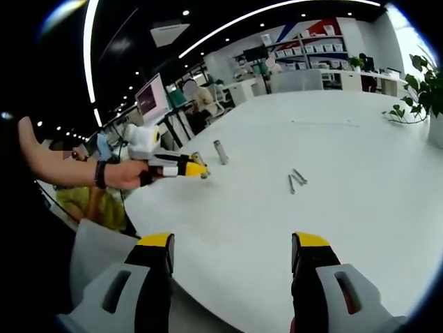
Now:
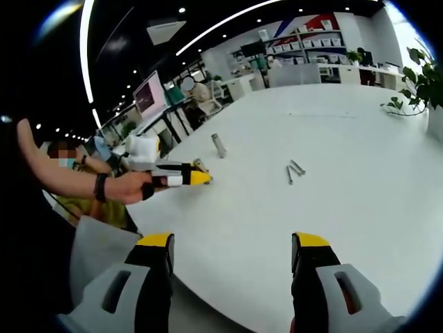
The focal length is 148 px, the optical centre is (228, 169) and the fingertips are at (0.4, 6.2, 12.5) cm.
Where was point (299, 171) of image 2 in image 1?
[301, 180]
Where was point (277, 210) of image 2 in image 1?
[278, 218]
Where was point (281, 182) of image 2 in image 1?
[283, 191]
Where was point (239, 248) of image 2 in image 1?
[240, 253]
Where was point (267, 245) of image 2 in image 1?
[267, 250]
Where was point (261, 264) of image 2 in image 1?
[261, 269]
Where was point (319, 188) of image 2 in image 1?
[320, 197]
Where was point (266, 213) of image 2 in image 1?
[267, 221]
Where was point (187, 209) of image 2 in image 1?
[186, 210]
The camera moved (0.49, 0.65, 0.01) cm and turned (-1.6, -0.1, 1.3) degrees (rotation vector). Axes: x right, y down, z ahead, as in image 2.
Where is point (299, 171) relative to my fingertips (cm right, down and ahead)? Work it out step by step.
Same point in image 1: (301, 180)
Lens distortion: small
With the camera's turn undone = (301, 180) rotated by (1.6, 0.1, -1.3) degrees = (301, 174)
Disparity in y = 174 − 171 = 3 px, too small to triangulate
Depth by eye ≈ 27.4 cm
Right of the camera ≈ 14.2 cm
Down from the camera ≈ 0.3 cm
From the fingertips = (right, down, depth) − fingertips = (14.2, 0.3, 27.4) − (0.4, 6.2, 12.5) = (13.8, -5.9, 14.9) cm
Would the fingertips close on that exact spot? no
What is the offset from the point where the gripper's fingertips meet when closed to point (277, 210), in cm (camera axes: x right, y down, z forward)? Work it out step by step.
Same point in image 1: (278, 218)
Lens distortion: small
With the camera's turn undone = (278, 218) rotated by (1.6, 0.1, -1.3) degrees = (279, 212)
Disparity in x = 279 − 277 = 2 px, too small to triangulate
Depth by eye ≈ 22.8 cm
Right of the camera ≈ 8.1 cm
Down from the camera ≈ 6.7 cm
From the fingertips = (right, down, depth) − fingertips = (8.1, 6.7, 22.8) − (0.4, 6.2, 12.5) = (7.7, 0.5, 10.3) cm
Would the fingertips close on that exact spot? no
